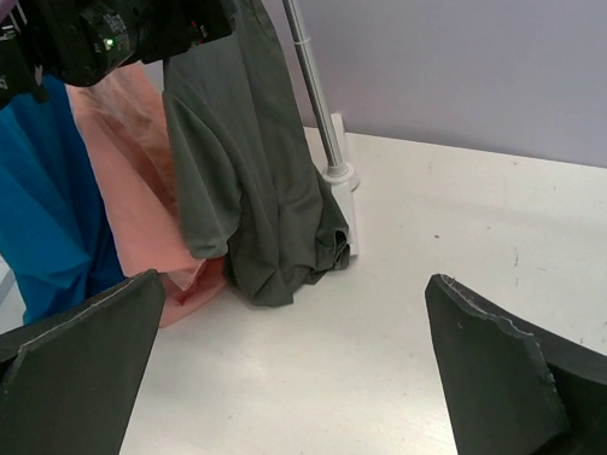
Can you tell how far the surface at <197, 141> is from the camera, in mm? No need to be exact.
around 478mm
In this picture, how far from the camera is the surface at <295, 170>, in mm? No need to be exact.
around 619mm
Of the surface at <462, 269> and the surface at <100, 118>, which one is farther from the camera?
the surface at <462, 269>
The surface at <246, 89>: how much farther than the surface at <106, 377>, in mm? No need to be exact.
around 427mm
